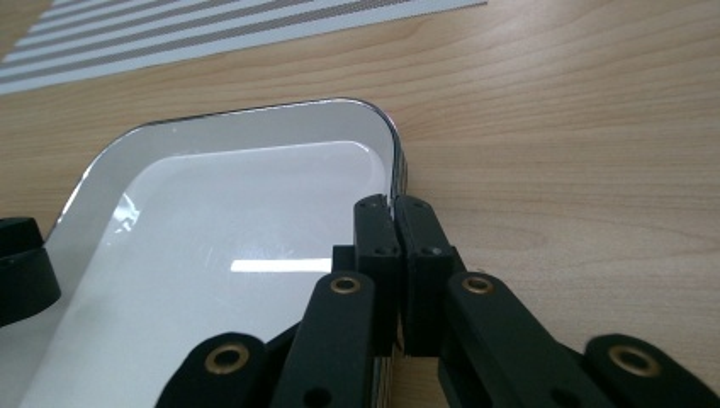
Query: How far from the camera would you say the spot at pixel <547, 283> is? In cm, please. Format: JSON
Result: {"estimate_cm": 12.0}
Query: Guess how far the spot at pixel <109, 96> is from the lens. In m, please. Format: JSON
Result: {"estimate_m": 0.268}
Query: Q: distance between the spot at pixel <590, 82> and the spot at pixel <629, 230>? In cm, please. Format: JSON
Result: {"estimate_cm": 6.9}
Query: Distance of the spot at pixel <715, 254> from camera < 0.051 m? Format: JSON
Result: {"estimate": false}
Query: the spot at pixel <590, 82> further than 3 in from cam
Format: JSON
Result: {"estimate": true}
